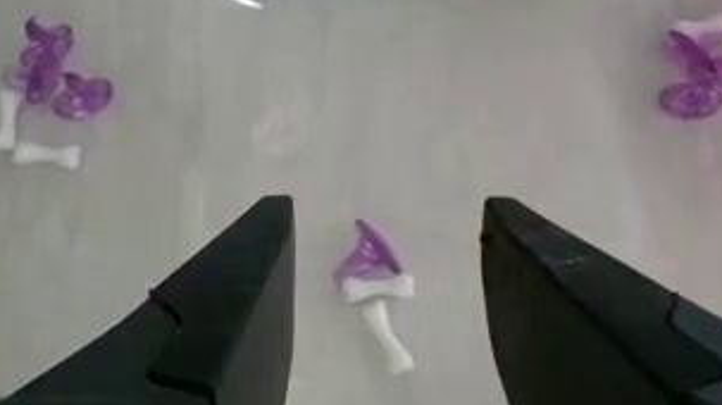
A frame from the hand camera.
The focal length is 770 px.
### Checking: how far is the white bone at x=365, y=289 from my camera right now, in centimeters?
27.3

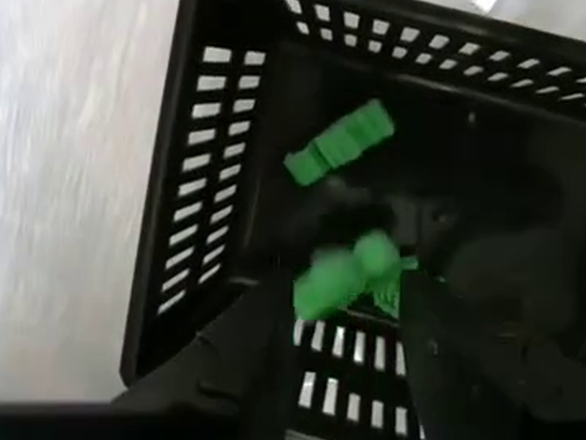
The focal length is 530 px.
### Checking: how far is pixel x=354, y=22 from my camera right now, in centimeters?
15.9

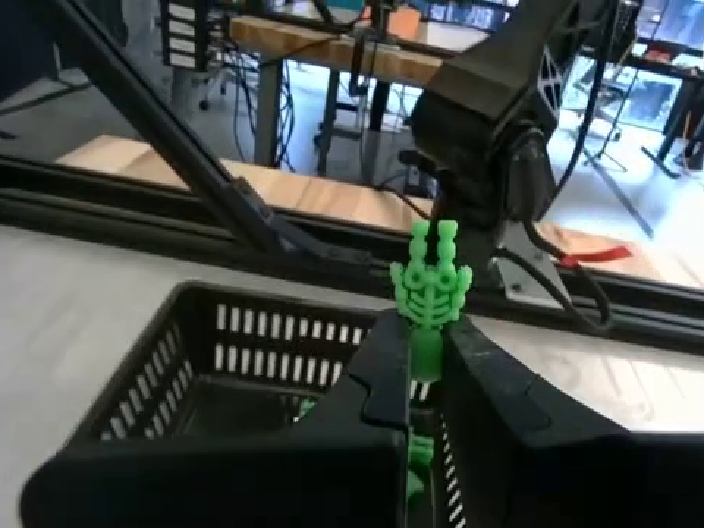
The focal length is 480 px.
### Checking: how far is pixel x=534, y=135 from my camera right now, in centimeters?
28.2

